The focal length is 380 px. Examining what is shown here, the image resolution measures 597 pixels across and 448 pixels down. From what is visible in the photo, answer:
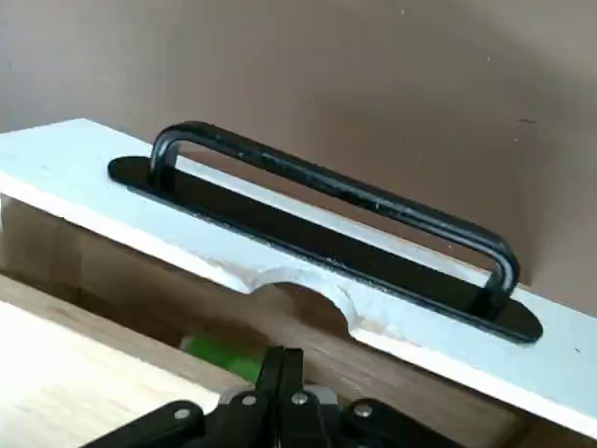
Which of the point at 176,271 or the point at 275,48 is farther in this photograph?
the point at 275,48

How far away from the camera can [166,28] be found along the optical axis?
30.8 cm

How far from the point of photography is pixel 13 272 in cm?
19.0

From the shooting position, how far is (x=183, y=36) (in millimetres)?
307

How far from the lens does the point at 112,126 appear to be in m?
0.356

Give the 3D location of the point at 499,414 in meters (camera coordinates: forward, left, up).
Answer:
(0.188, -0.102, -0.096)

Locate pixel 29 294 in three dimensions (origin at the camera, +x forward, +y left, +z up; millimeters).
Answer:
(163, 115, -30)

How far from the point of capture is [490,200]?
0.973 feet

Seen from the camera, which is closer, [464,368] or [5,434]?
[464,368]

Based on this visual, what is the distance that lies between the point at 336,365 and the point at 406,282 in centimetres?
7.2

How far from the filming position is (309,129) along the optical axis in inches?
12.25

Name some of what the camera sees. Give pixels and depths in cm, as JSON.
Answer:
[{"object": "black handle", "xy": [335, 181], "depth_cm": 14.7}, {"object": "green stick", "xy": [221, 354], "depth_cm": 21.1}]

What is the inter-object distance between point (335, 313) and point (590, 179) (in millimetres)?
224

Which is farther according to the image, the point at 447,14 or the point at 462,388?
the point at 447,14

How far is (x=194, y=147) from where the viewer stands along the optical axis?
0.327 metres

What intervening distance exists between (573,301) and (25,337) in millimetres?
376

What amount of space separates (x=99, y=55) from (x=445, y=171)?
0.307 m

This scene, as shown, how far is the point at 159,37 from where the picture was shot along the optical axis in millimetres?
312
